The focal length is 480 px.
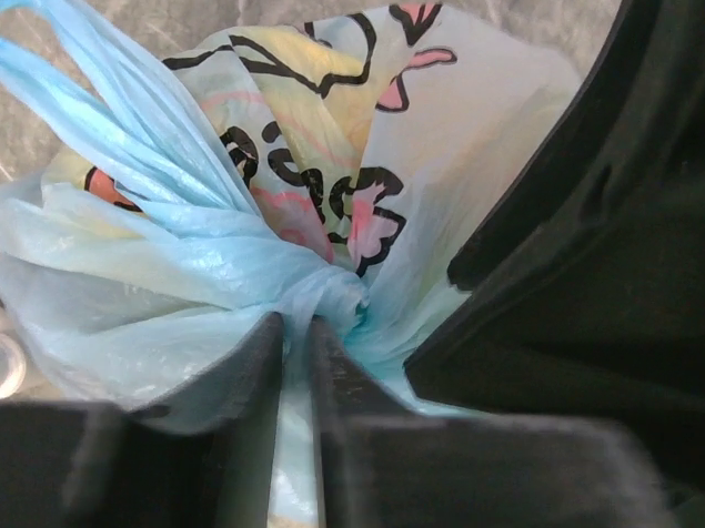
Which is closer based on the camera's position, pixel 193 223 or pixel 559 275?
pixel 559 275

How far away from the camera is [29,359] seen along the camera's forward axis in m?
0.221

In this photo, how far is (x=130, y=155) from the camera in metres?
0.144

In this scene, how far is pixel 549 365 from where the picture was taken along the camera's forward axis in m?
0.103

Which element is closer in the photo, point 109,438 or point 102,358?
point 109,438

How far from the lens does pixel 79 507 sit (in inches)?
1.11

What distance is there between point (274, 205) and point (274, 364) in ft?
0.233

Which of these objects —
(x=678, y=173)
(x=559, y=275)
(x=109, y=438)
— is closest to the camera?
(x=109, y=438)

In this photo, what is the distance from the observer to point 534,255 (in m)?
0.091

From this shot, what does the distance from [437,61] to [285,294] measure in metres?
0.106

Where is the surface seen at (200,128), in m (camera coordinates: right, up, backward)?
(-0.048, 0.043, -0.149)

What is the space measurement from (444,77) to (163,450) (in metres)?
0.171

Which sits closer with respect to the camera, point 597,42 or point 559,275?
point 559,275

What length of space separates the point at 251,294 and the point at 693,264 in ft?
0.357

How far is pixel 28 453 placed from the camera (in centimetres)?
3.0

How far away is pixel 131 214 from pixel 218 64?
0.207 feet

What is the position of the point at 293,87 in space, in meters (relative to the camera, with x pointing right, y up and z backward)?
(-0.023, 0.067, -0.181)

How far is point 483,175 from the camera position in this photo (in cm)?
16.6

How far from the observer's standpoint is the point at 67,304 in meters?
0.176

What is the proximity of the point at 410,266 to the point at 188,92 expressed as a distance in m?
0.090

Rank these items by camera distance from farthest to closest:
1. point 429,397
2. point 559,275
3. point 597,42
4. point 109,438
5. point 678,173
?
point 597,42 > point 429,397 > point 559,275 > point 678,173 > point 109,438

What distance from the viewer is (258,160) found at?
0.159m

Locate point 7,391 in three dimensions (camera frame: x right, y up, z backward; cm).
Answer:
(-16.3, -6.0, -21.3)
